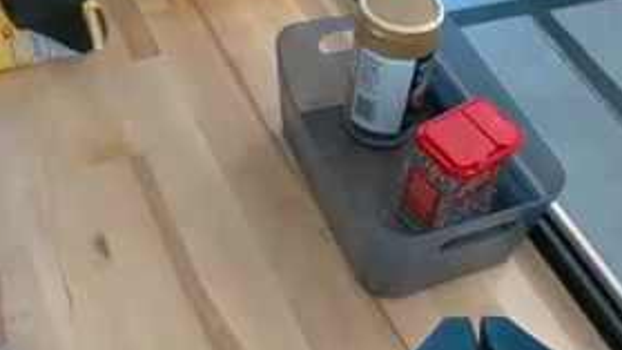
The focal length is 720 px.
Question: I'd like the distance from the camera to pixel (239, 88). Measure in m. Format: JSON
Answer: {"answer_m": 0.594}

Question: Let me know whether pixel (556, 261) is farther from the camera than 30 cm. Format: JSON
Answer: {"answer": true}

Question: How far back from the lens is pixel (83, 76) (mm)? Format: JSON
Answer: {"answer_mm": 588}

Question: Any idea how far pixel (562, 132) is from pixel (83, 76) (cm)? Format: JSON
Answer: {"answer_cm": 151.5}

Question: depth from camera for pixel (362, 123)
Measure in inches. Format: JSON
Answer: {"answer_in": 21.3}

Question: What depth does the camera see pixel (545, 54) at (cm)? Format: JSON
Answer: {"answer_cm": 205.6}

